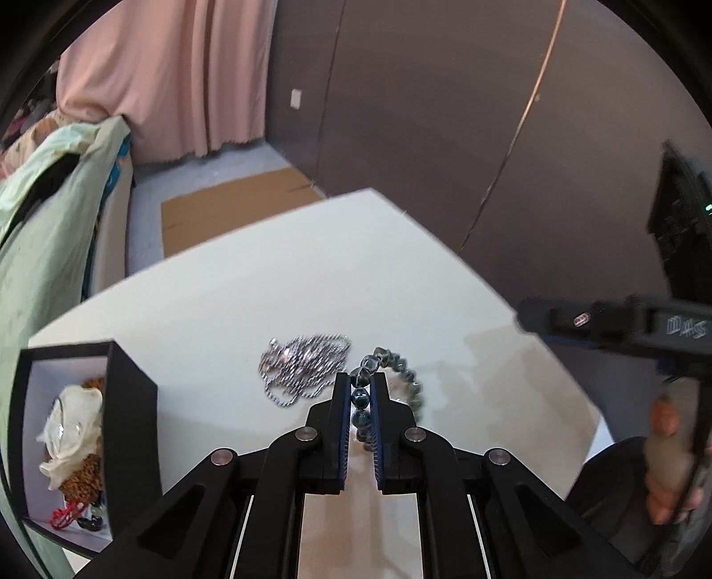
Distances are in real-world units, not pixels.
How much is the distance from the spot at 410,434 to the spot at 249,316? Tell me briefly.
14.9 cm or so.

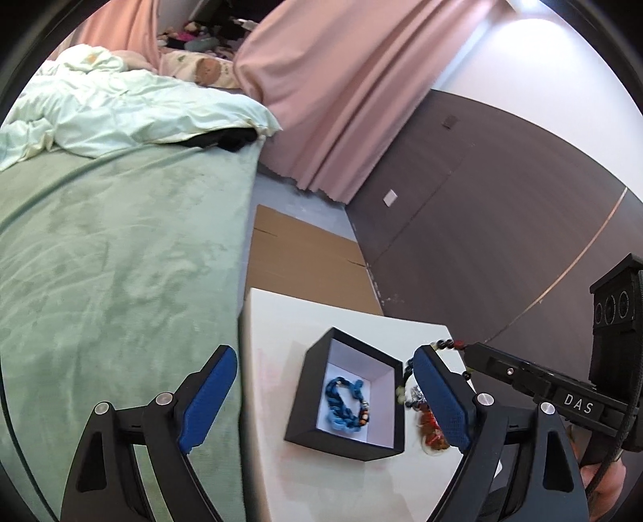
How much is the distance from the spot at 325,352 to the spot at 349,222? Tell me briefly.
160.6 cm or so.

